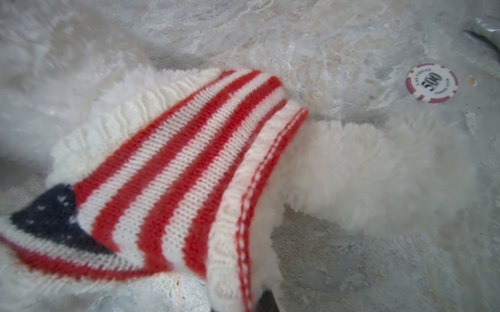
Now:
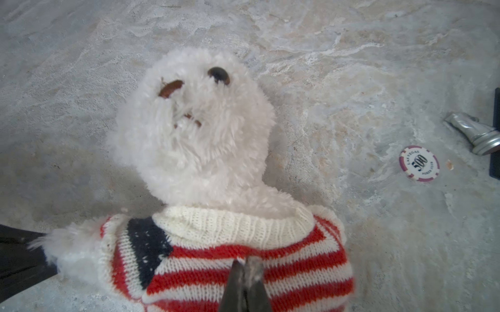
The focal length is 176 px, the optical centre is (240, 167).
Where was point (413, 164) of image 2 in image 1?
[424, 84]
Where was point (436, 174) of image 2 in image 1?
[453, 92]
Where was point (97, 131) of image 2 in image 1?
hidden
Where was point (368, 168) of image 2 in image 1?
[367, 95]
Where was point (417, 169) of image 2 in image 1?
[428, 89]
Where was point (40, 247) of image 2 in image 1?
moved
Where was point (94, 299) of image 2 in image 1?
hidden
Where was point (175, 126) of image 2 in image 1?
moved
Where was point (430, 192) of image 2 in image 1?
[446, 113]
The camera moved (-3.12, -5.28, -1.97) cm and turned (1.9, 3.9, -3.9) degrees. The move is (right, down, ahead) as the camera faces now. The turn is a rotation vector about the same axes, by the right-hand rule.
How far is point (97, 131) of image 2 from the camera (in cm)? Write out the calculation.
Match in image 1: hidden, so can't triangulate
Depth ≈ 23.1 cm
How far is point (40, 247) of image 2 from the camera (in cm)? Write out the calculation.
Match in image 1: it moved, so can't triangulate
Depth ≈ 10.8 cm
